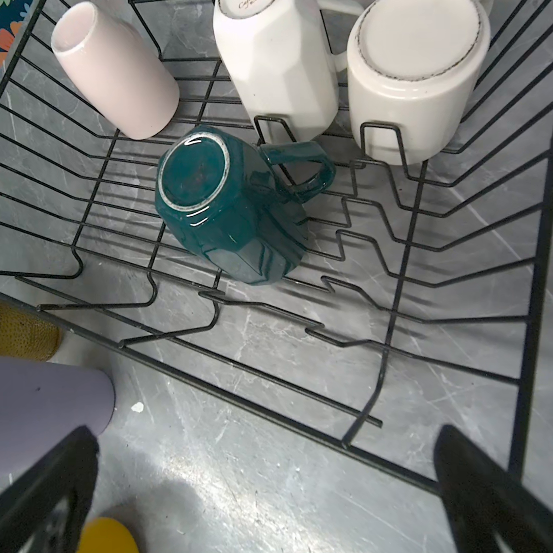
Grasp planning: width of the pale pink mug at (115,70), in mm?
75 mm.
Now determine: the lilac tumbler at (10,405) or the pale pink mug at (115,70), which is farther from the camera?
The pale pink mug.
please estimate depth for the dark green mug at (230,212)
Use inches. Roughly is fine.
8 in.
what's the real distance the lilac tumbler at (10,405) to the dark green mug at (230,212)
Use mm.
196 mm.
